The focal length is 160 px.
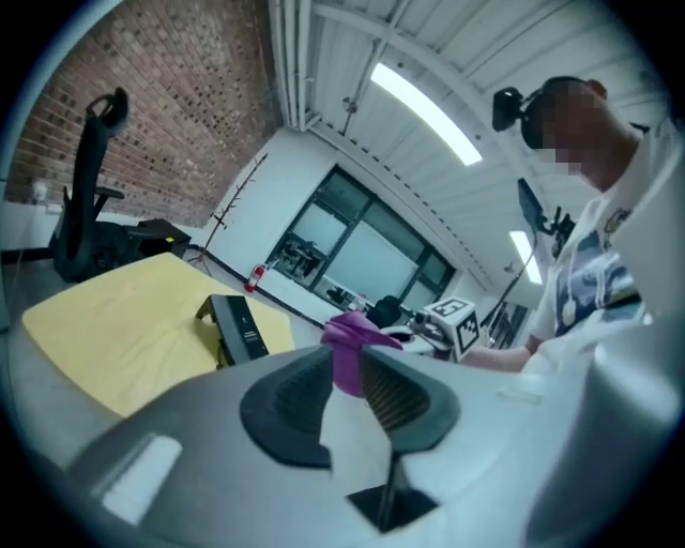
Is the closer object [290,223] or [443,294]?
[290,223]

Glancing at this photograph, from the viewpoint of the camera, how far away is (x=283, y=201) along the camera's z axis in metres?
2.325

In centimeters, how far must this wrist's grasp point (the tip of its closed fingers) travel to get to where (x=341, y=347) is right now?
10.9

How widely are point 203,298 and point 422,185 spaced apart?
2833 millimetres

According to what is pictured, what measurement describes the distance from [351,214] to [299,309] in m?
1.912

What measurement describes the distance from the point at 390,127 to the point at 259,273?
8.687 feet

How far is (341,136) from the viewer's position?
7.210 feet

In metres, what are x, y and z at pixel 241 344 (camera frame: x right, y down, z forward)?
(-0.235, 0.173, 0.314)

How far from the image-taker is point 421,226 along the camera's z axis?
9.363 ft

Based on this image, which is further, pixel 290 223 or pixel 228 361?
pixel 290 223

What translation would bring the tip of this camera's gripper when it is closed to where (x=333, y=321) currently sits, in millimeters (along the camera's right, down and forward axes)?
(-23, 26, 125)

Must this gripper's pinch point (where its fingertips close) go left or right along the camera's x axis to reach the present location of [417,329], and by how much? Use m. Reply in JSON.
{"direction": "right", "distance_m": 0.116}

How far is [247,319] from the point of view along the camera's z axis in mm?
378

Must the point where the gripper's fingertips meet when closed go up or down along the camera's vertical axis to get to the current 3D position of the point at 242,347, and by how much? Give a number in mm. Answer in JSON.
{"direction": "down", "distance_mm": 126}

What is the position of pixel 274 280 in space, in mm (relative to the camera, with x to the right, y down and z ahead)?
(-1136, 201, 2524)

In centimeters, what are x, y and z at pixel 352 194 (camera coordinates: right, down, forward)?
(16.4, -136.4, 278.8)

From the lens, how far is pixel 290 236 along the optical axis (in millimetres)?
2631

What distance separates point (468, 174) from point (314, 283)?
276.6cm

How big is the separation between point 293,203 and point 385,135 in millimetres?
1662

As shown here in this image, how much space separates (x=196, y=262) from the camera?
1753 millimetres

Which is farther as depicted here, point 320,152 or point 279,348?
point 320,152

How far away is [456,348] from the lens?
0.187m

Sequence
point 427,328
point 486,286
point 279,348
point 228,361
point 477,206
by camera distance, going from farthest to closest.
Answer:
point 486,286 > point 477,206 > point 279,348 > point 228,361 > point 427,328

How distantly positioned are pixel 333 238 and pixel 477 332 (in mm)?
2704

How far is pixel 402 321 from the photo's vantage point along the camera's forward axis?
322.1 centimetres

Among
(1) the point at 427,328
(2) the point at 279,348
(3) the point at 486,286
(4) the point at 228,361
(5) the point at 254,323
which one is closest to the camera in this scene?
(1) the point at 427,328

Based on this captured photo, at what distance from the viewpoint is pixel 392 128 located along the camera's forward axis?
1596 millimetres
